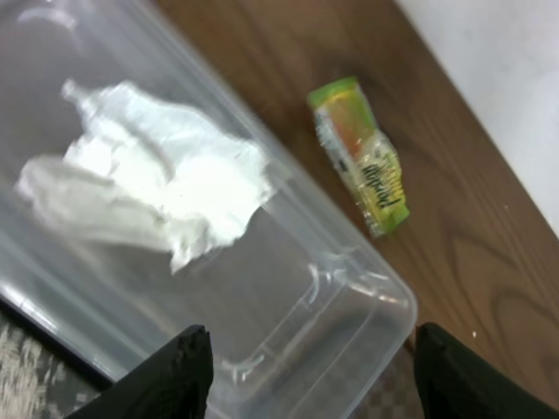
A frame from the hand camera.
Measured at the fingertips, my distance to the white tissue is 0.171 m.
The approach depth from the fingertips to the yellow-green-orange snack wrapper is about 0.237 m.
